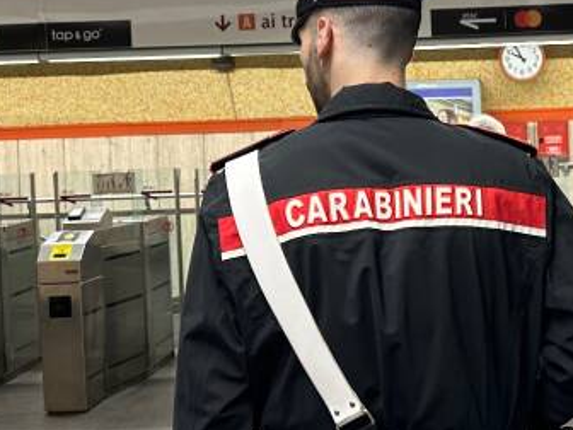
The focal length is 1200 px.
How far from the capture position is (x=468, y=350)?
1.78 metres

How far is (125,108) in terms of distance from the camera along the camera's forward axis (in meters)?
13.6

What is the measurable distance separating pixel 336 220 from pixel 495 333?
30 cm

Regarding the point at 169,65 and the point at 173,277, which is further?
the point at 169,65

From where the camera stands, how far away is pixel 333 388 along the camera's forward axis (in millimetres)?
1755

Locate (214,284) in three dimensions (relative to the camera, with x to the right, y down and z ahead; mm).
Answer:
(-101, 100, 1804)

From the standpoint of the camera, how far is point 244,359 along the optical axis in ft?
5.88

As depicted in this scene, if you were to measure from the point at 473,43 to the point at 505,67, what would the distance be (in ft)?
14.9

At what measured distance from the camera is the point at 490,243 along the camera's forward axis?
1.79 metres

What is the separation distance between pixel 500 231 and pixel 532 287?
11 cm

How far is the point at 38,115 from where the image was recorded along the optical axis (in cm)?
1392

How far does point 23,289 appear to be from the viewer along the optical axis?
1018cm

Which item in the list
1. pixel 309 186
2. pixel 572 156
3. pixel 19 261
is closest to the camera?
pixel 309 186

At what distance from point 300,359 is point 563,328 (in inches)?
16.6

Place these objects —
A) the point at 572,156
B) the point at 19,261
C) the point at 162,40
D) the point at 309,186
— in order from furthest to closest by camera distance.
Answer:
1. the point at 572,156
2. the point at 19,261
3. the point at 162,40
4. the point at 309,186

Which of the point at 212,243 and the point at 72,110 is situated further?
the point at 72,110

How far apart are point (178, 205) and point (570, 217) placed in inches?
356

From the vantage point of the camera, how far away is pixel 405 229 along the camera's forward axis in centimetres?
176

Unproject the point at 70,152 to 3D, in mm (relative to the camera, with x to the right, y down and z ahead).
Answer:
(-2311, -694, 13818)

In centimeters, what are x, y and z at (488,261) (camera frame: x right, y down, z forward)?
(30, 7, 179)

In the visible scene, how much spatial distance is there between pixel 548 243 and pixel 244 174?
48 centimetres

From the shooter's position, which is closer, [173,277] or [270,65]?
[173,277]

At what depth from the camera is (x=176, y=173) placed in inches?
408
